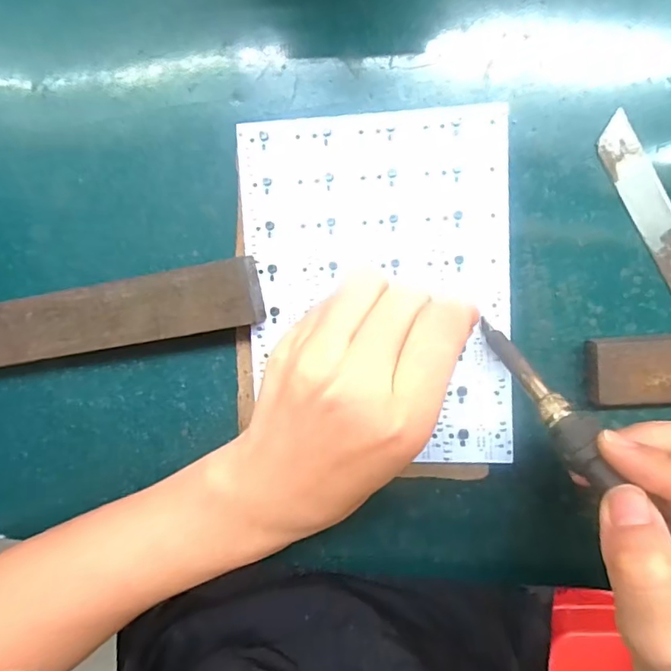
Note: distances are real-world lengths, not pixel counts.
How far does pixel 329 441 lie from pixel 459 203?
4.99 inches

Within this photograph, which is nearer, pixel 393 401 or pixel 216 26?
pixel 393 401

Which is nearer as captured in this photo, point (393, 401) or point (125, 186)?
point (393, 401)

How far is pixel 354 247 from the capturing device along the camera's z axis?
252 millimetres

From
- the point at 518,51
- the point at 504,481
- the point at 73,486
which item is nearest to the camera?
the point at 518,51

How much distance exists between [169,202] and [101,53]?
0.08 metres

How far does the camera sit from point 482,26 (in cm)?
24.0

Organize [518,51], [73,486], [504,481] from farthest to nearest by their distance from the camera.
[73,486], [504,481], [518,51]

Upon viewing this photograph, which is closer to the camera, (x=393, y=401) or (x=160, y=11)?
(x=393, y=401)

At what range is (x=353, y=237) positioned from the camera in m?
0.25

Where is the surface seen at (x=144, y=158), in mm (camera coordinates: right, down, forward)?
(-100, -93, 271)

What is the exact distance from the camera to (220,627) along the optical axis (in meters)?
0.40

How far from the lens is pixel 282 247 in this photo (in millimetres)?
256

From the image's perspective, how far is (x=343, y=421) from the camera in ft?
0.62

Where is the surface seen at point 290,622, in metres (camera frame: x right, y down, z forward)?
(-0.031, 0.195, 0.364)

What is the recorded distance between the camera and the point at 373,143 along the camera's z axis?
0.24m

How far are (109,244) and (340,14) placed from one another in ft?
0.55

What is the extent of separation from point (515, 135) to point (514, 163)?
0.01 metres

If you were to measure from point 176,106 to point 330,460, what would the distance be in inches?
7.68

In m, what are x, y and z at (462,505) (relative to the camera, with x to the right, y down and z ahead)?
(0.066, 0.088, 0.274)

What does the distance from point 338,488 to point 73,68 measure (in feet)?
0.82

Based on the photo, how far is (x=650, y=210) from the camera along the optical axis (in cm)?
24.2

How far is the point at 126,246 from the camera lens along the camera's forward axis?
0.28 meters
